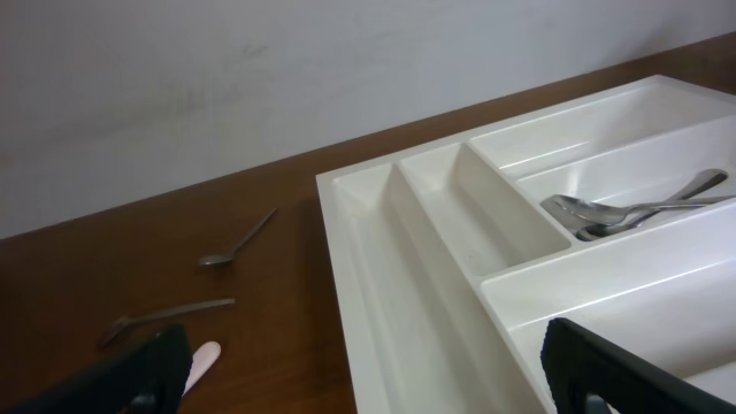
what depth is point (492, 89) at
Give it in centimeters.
61.4 cm.
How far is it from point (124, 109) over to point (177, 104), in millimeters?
73 mm.
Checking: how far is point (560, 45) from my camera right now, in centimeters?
59.6 cm.
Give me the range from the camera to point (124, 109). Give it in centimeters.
52.8 cm.
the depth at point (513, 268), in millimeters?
257 mm.
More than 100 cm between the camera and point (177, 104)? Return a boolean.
False
